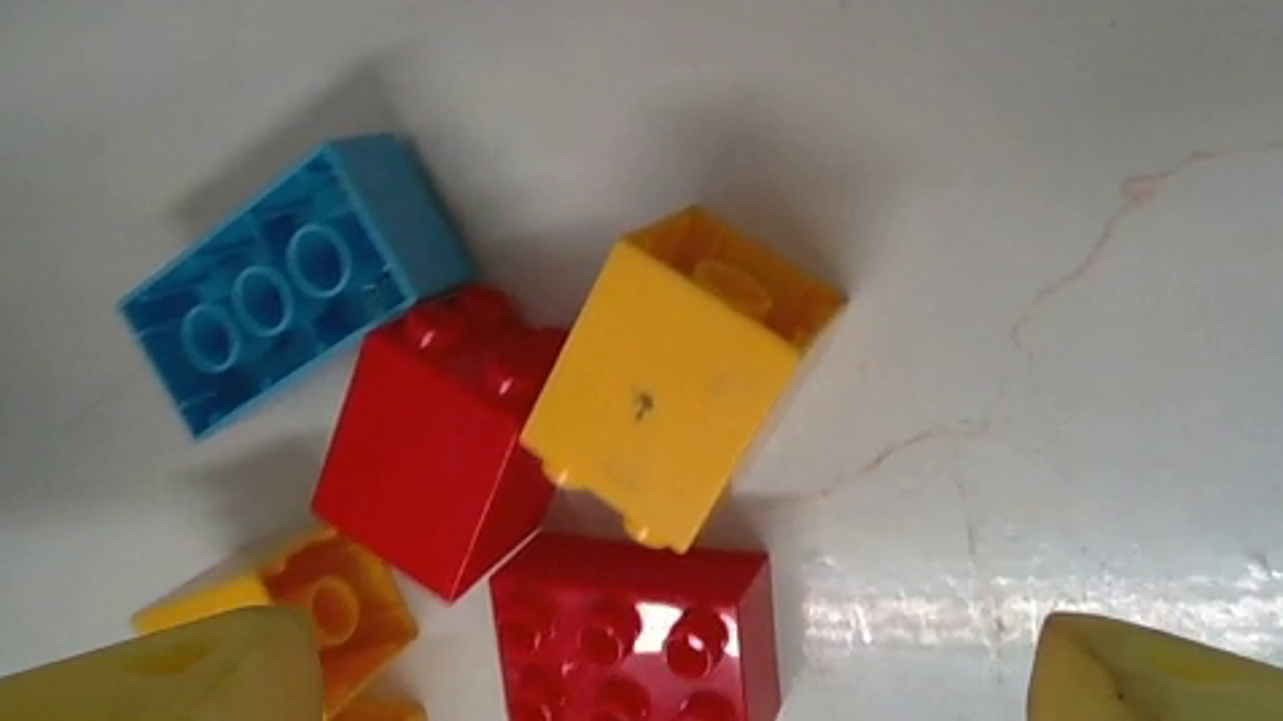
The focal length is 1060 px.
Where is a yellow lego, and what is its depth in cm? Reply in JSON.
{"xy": [700, 324], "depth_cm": 15.1}
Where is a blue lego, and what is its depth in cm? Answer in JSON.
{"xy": [348, 243], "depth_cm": 18.3}
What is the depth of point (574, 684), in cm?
18.9
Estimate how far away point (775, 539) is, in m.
0.189
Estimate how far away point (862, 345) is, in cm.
17.5
